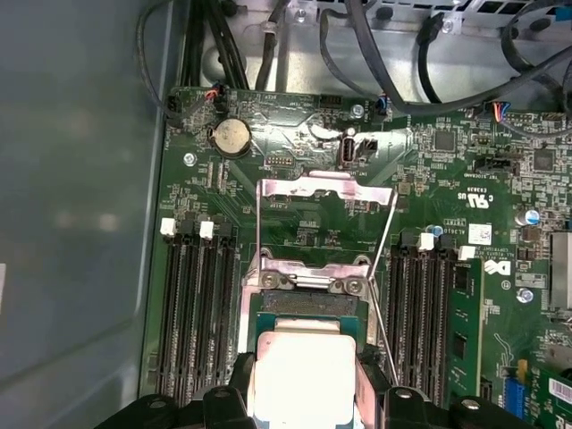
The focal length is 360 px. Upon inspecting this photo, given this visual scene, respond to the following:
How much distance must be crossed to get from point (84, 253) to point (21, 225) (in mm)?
36

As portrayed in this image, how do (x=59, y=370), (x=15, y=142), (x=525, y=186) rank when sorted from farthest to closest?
(x=525, y=186) → (x=59, y=370) → (x=15, y=142)

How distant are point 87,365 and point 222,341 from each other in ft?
0.226

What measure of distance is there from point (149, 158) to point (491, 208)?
19.4cm

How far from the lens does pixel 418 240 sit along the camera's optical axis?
0.186 m

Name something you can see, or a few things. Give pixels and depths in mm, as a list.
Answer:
- open socket (308, 307): 181 mm
- motherboard (438, 179): 203 mm

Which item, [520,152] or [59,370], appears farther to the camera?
[520,152]

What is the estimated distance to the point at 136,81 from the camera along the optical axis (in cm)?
16.9

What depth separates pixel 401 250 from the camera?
19.5 cm

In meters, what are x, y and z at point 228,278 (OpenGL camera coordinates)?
(-0.031, -0.033, -0.196)

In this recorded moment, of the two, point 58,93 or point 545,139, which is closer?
point 58,93

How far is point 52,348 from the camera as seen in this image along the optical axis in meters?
0.121

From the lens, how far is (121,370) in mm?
178

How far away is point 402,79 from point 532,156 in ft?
0.291

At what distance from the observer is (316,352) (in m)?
0.150

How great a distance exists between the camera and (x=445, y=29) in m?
0.223

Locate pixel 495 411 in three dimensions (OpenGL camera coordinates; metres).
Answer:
(0.060, -0.054, -0.099)

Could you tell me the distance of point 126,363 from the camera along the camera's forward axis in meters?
0.182
